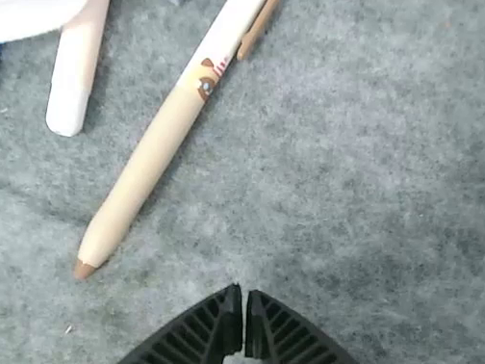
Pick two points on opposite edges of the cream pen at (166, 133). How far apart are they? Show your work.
True size ≈ 1.2 cm
Edge pixels: (150, 123), (182, 143)
Apparent size = √((182 - 150)² + (143 - 123)²) = 38 px
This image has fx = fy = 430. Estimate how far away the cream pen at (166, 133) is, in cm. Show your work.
Depth = focal length · true size / apparent size = 430 · 1.2 / 38 = 13.6 cm
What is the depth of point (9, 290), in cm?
15.5
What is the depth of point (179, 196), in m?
0.151
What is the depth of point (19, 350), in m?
0.152
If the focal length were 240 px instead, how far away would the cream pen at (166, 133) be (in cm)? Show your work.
Depth = focal length · true size / apparent size = 240 · 1.2 / 38 = 7.6 cm
